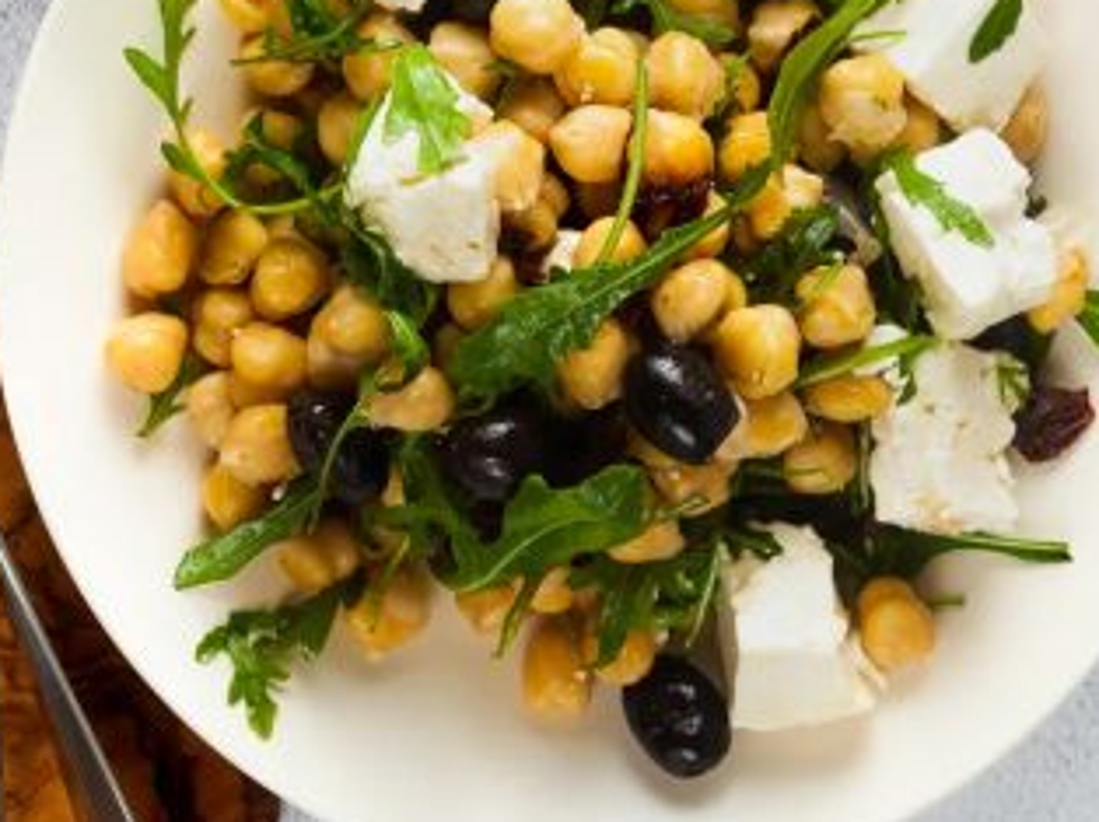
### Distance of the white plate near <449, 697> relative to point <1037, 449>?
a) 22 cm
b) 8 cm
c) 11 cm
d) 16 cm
c

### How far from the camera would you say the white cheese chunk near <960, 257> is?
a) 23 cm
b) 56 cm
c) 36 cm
b

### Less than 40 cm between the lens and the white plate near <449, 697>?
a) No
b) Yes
a

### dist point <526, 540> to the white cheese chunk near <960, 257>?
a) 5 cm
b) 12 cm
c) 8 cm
c

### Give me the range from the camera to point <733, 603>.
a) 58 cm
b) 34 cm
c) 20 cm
a

